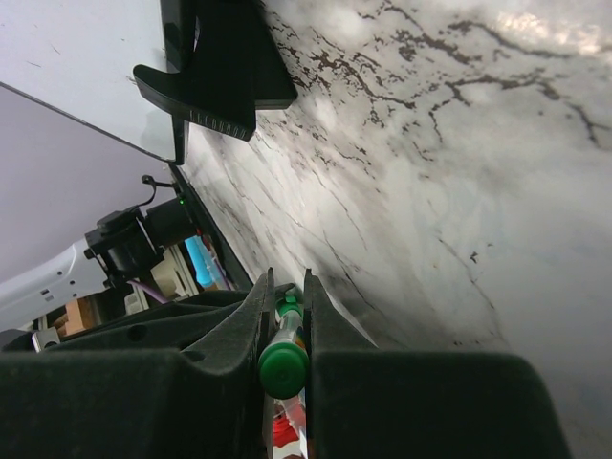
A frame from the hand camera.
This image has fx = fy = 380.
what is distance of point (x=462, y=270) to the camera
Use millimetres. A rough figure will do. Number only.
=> 72
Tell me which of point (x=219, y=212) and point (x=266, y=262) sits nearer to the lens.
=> point (x=266, y=262)
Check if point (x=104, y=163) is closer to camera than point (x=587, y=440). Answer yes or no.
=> No
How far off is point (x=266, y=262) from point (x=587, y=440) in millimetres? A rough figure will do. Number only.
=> 204
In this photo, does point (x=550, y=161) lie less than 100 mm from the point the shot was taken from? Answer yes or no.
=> Yes
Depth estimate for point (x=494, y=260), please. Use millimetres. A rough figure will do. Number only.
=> 63
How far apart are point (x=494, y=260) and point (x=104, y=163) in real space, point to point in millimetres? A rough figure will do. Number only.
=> 804
